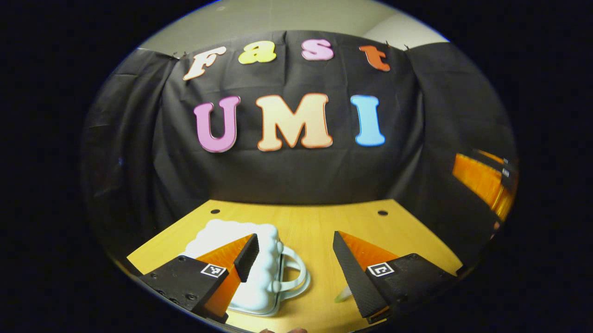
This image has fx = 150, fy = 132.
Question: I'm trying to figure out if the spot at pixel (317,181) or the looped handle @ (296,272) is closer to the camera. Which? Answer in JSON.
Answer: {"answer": "looped handle @ (296,272)"}

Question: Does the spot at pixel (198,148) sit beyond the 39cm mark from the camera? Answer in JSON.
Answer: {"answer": true}

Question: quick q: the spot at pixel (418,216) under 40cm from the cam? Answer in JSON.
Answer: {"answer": false}

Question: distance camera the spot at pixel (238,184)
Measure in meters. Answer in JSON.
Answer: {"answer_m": 0.634}

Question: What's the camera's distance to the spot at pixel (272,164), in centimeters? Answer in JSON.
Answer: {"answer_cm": 59.9}

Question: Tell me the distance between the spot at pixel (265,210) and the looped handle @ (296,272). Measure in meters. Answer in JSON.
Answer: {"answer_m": 0.386}

